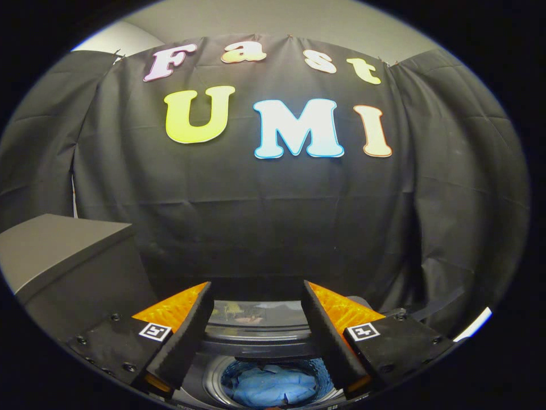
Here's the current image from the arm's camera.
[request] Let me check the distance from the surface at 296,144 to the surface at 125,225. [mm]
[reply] 654 mm
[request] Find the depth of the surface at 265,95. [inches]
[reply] 26.7 in
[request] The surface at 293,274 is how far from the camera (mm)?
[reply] 776 mm
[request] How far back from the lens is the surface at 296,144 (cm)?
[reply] 69.7 cm
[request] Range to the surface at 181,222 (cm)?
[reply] 70.7 cm
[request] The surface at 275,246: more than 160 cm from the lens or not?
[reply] No
